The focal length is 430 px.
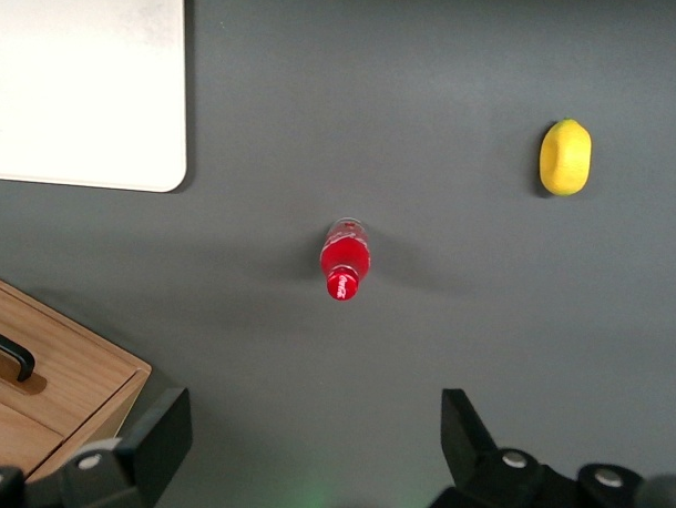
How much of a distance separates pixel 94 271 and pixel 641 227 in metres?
0.72

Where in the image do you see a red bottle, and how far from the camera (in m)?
[345, 260], 0.406 m

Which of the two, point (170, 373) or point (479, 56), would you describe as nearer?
point (479, 56)

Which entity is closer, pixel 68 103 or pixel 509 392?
pixel 68 103

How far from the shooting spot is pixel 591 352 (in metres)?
0.58

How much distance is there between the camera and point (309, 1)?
484 mm

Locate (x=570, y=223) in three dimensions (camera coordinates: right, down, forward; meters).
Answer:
(0.294, -0.039, 0.537)

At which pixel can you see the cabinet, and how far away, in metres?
[67,373], 0.525 metres

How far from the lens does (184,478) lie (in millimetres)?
673

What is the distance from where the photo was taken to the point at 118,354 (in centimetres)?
60.1

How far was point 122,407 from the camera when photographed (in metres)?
0.56

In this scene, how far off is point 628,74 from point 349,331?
461mm

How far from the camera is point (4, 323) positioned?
53.7cm

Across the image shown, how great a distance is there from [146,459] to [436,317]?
50.4 cm

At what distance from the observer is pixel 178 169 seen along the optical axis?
1.767ft

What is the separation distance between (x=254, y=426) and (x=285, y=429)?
1.85 inches

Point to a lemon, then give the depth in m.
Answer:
(564, 158), 0.468 m

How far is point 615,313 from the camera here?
1.856 feet

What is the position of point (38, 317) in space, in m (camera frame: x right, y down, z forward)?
(-0.408, 0.087, 0.575)

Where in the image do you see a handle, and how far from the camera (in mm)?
[18, 352], 471 mm

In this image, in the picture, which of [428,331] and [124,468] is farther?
[428,331]
